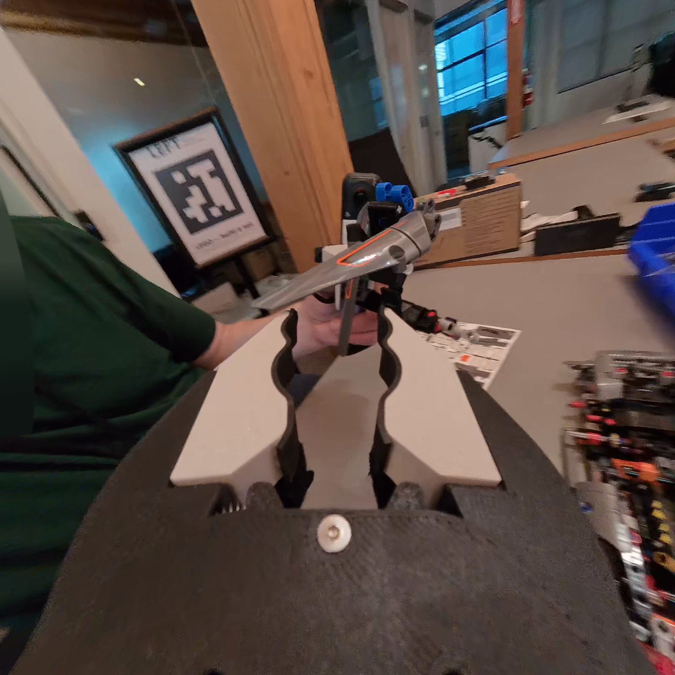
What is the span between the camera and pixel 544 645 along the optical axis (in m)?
0.038

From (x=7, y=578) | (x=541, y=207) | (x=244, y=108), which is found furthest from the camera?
(x=541, y=207)

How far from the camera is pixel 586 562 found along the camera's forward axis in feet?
0.163

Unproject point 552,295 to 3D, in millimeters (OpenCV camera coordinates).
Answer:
(367, -72, 484)

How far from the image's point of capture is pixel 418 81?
420.4 cm

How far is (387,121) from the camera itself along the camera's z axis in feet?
12.706

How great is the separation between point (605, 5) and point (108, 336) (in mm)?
7481

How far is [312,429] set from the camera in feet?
1.330

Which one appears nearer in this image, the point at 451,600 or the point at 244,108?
the point at 451,600

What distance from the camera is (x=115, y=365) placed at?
13.10 inches

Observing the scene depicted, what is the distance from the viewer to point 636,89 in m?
4.402

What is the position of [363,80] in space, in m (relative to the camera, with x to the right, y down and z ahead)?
(0.336, -3.341, 3.679)

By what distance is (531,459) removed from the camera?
6.6 cm

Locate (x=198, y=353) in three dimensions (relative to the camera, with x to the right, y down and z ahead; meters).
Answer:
(-0.226, 0.025, 0.460)

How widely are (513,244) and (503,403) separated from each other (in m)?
0.456

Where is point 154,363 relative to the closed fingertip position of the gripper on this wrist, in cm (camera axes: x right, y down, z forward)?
(-24.3, 4.9, 22.2)

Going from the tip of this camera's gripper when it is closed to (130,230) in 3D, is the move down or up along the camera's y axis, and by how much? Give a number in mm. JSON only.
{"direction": "up", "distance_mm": 542}

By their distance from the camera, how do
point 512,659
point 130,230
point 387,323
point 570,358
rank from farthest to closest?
point 130,230, point 570,358, point 387,323, point 512,659

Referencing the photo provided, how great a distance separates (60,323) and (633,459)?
0.564 metres

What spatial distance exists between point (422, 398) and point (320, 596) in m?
0.053

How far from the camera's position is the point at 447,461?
6.5 centimetres

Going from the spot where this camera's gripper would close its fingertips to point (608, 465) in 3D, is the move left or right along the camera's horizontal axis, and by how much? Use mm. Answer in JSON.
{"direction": "right", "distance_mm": 234}

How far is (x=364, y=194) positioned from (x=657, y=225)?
462mm

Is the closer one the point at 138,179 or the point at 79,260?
the point at 79,260

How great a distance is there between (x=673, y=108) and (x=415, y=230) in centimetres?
211.9

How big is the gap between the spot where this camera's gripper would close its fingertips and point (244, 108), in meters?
0.718

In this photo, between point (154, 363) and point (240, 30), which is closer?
point (154, 363)
